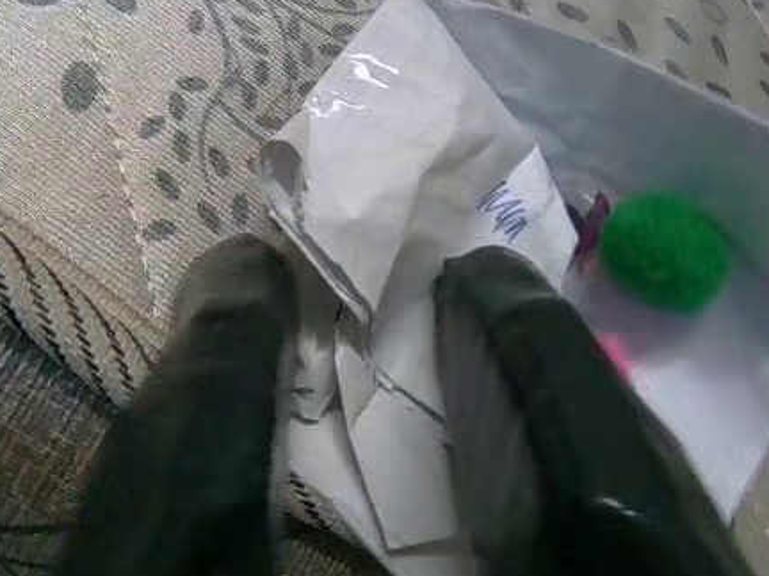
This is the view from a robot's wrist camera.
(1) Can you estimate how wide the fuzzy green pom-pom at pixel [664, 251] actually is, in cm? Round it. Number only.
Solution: 2
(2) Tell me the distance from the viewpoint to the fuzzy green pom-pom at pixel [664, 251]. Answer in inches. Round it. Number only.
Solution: 4
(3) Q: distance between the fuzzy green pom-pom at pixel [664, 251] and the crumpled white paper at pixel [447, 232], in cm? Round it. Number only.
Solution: 3
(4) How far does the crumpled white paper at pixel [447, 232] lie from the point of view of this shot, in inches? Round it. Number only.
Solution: 4
